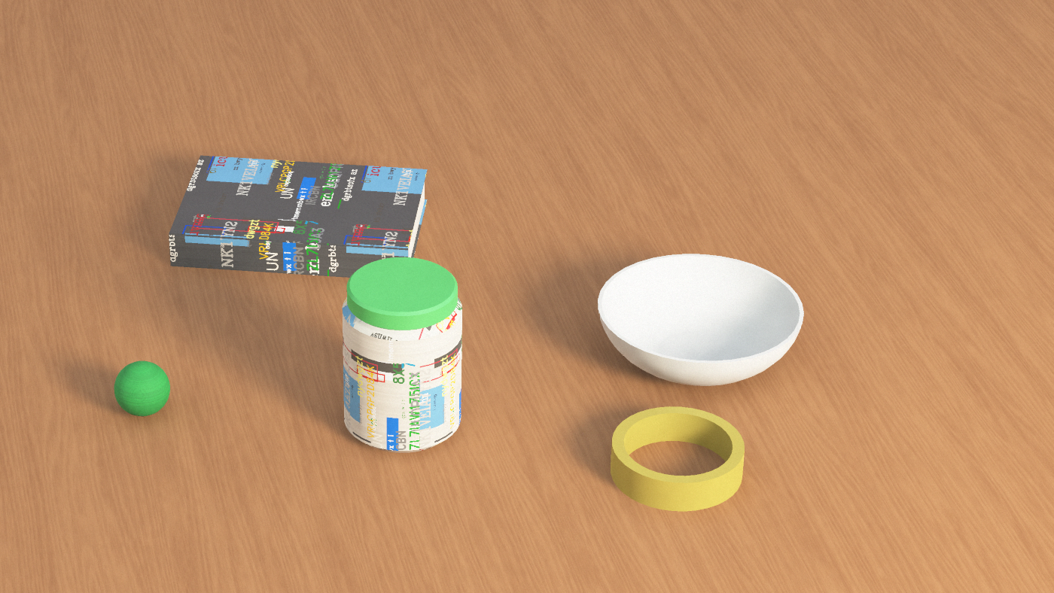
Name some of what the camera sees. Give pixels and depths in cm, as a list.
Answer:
- bowl (699, 317): 195.0 cm
- jar (402, 354): 175.0 cm

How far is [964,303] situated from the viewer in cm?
199.1

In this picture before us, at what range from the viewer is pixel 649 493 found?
5.736ft

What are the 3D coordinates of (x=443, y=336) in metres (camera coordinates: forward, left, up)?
(1.758, 0.057, -0.028)

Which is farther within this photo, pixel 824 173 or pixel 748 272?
pixel 824 173

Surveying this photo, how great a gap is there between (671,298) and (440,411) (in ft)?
0.824

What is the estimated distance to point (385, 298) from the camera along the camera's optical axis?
1753 millimetres

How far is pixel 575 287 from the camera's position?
1997mm

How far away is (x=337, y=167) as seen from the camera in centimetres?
209.2

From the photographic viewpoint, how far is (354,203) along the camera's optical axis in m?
2.042

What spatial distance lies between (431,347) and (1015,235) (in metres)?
0.576

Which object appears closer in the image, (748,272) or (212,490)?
(212,490)

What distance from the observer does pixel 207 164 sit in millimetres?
2091

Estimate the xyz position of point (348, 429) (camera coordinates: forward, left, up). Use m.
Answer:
(1.813, 0.127, -0.095)

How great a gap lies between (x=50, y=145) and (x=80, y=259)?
0.194m

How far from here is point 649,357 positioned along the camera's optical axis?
1840 mm

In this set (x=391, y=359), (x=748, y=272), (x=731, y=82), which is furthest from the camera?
(x=731, y=82)

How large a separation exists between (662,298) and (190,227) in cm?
37.6
